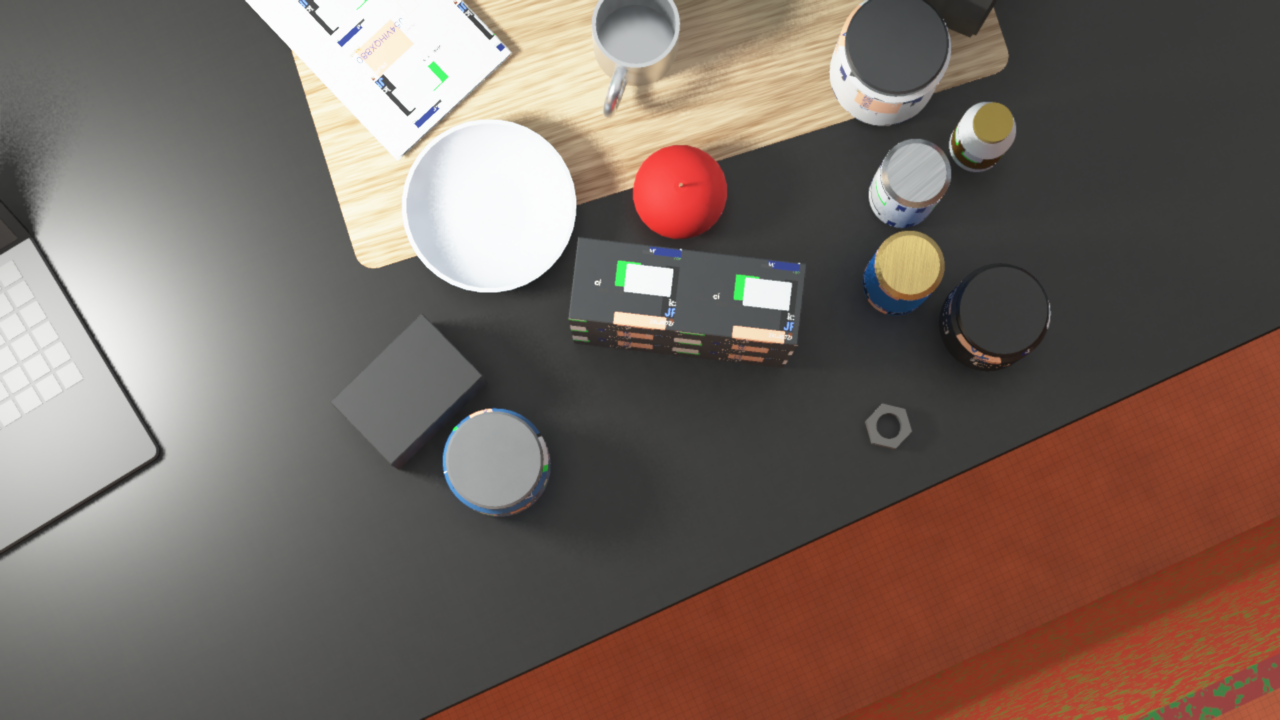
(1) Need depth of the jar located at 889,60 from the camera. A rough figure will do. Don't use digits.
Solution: two hundred thirty-eight centimetres
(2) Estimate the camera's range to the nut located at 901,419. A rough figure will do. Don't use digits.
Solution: two hundred forty-eight centimetres
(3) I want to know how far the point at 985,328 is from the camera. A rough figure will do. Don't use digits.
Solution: two hundred thirty-nine centimetres
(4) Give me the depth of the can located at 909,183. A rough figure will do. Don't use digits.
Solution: two hundred thirty-eight centimetres
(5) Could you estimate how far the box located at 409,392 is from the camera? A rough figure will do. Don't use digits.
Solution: two hundred forty-two centimetres
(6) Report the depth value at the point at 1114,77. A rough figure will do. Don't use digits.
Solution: two hundred fifty-two centimetres
